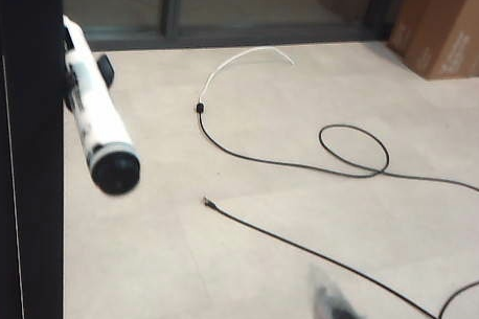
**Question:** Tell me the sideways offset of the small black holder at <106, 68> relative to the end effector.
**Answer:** left 2.6 cm

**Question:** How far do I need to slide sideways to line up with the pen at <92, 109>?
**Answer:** left 2.3 cm

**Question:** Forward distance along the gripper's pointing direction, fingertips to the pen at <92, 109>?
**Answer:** 7.8 cm

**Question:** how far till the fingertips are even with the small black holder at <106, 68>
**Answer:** 12.3 cm

